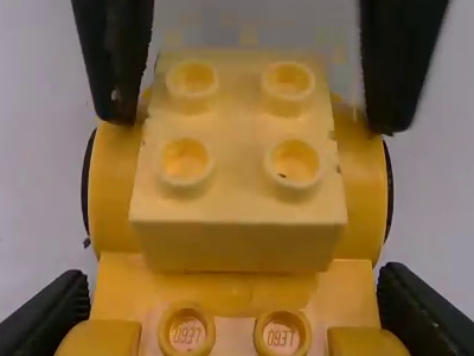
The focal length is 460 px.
which direction should the robot hand go, and how much, to face the yellow brick at column 238, row 194 straight on
Report lengths in cm.
right: 0.1, up: 3.1
